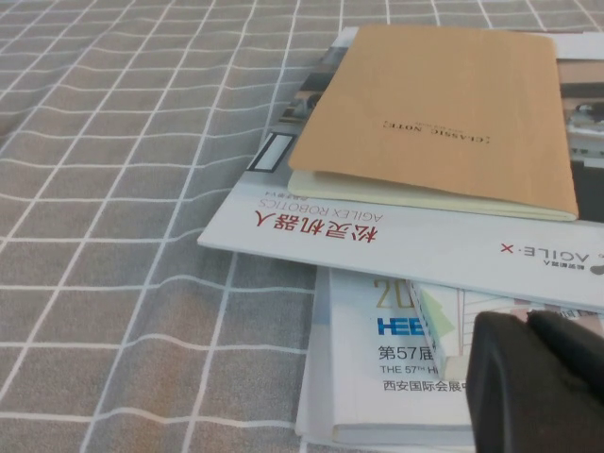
### camera to the spot at pixel (450,283) distance pls
Use a full sentence.
Along the camera's viewing axis, the spot at pixel (450,283) is 24.7 centimeters out.

### camera to the spot at pixel (224,123) distance pls
Use a full sentence.
Along the camera's viewing axis, the spot at pixel (224,123) is 43.0 centimeters out.

### camera to the spot at pixel (555,287) distance pls
Use a full sentence.
Along the camera's viewing axis, the spot at pixel (555,287) is 23.9 centimeters out.

### camera to the spot at pixel (359,260) distance pls
Use a full sentence.
Along the camera's viewing axis, the spot at pixel (359,260) is 26.2 centimeters out.

### camera to the spot at pixel (155,256) distance pls
Use a full sentence.
Along the camera's viewing axis, the spot at pixel (155,256) is 32.5 centimeters out.

### camera to the spot at pixel (556,433) distance pls
Use a full sentence.
Along the camera's viewing axis, the spot at pixel (556,433) is 7.5 centimeters out.

### Estimate, in the real 3D scene, the distance from the spot at pixel (450,283) to the spot at pixel (556,433). Use a full sentence.
As the crow flies, the spot at pixel (450,283) to the spot at pixel (556,433) is 17.5 centimeters.

### Estimate the camera's range to the spot at pixel (188,181). Use a full sentence.
In this image, the depth of the spot at pixel (188,181) is roughly 37.8 centimeters.

